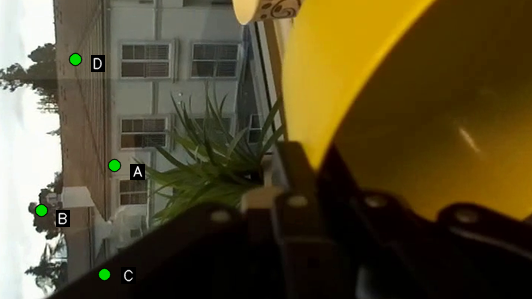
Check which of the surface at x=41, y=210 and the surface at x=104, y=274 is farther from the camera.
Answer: The surface at x=41, y=210
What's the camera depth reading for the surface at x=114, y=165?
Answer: 1.33 m
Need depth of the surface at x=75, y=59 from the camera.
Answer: 1.35 m
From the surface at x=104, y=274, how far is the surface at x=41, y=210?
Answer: 1.24 m
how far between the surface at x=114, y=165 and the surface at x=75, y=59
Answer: 0.29 m
